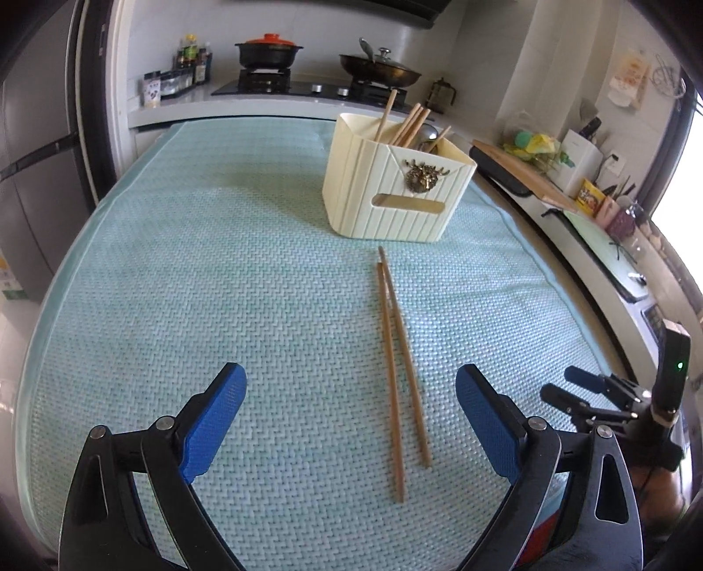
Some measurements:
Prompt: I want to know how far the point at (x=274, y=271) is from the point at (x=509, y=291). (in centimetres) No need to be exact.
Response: 31 cm

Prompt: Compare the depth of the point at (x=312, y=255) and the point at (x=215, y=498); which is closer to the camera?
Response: The point at (x=215, y=498)

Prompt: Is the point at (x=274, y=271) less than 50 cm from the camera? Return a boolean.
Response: True

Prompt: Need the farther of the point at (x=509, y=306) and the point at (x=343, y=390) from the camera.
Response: The point at (x=509, y=306)

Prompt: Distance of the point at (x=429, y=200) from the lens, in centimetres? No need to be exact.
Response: 30 cm

